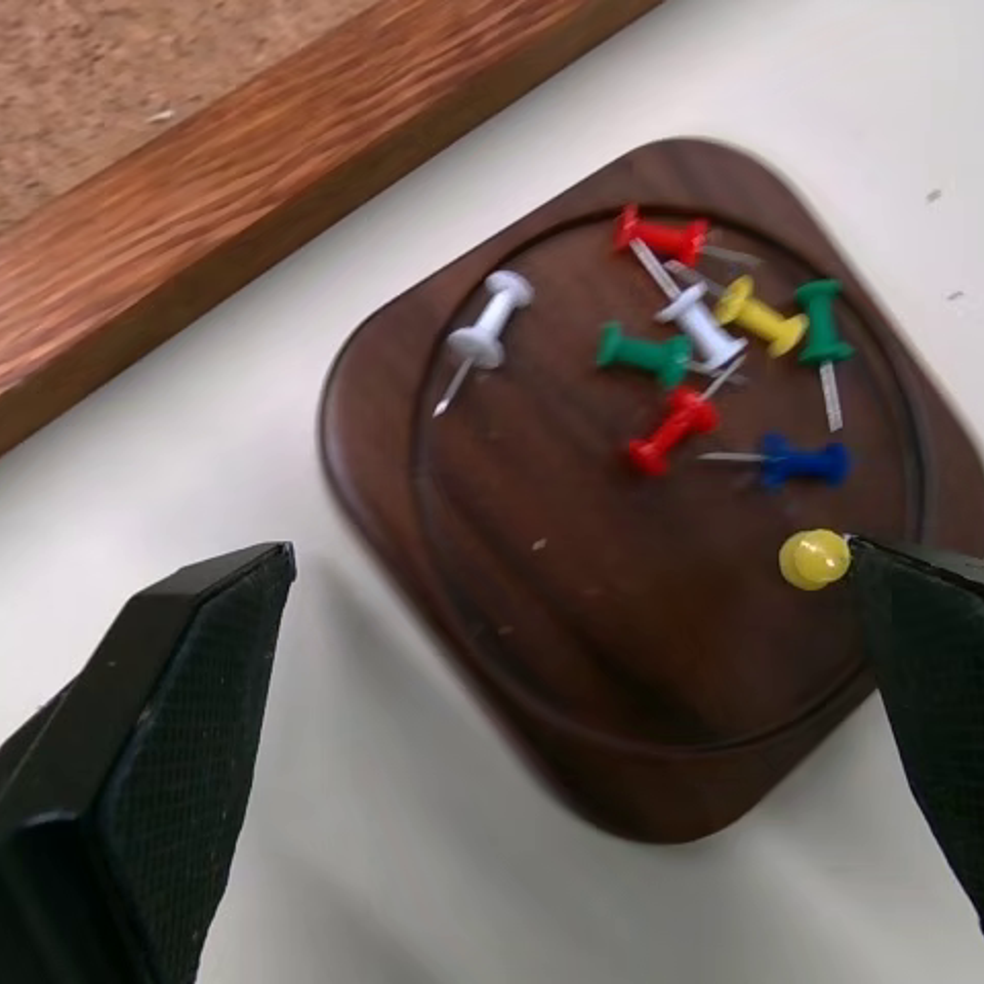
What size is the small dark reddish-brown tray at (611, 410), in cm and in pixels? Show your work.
True size ≈ 8.9 cm
Edges: (487, 240), (838, 720)
Size in the image = √((838 − 487)² + (720 − 240)²) = 595 px
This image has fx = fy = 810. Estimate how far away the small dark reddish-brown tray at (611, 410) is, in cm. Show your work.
Distance = focal length × true size ÷ size in the image = 810 × 8.9 ÷ 595 = 12.1 cm
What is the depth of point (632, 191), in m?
0.129
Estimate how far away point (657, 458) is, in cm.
12.0
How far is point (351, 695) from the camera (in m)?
0.114
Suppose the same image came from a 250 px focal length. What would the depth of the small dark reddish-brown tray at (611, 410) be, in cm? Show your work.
Distance = focal length × true size ÷ size in the image = 250 × 8.9 ÷ 595 = 3.7 cm
